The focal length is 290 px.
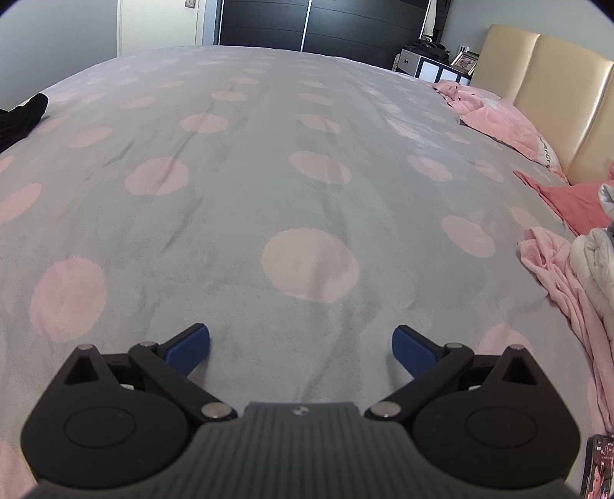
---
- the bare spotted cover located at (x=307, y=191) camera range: 25.9 cm
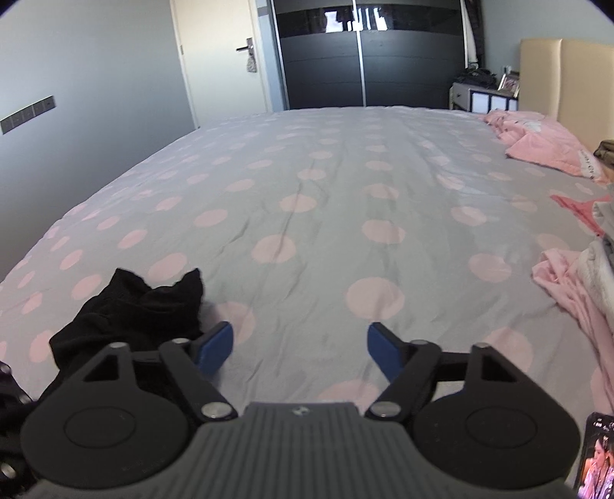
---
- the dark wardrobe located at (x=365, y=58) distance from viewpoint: 175.8 cm
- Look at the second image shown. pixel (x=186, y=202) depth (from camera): 60.6 cm
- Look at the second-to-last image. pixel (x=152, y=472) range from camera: 3.4 cm
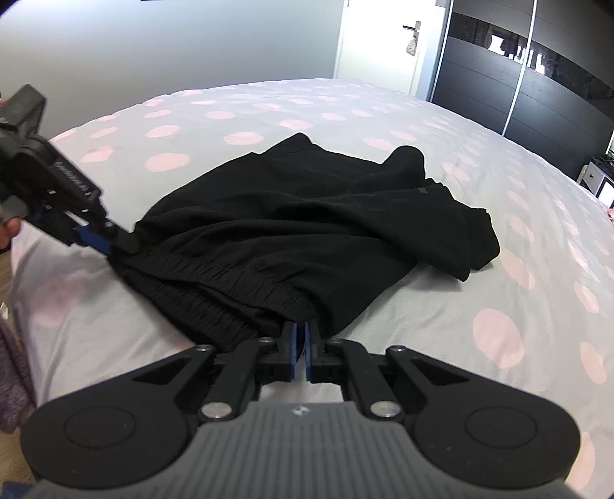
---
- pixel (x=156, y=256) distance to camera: 19.4 cm
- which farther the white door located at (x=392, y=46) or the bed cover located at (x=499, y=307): The white door
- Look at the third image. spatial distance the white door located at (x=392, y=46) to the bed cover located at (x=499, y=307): 235.9 cm
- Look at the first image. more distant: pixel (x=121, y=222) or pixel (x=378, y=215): Pixel (x=378, y=215)
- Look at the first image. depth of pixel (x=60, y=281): 14.5 cm
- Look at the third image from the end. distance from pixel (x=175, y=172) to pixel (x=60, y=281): 15.1 cm
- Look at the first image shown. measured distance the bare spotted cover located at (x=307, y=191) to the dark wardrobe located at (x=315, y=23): 205.3 cm
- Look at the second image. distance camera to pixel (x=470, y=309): 29.4 cm
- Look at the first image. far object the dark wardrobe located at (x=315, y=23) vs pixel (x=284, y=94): The dark wardrobe located at (x=315, y=23)
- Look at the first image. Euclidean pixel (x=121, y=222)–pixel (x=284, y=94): 41.7 cm
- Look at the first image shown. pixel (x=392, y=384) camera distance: 14.7 cm
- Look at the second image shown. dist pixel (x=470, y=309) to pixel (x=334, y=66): 221.1 cm
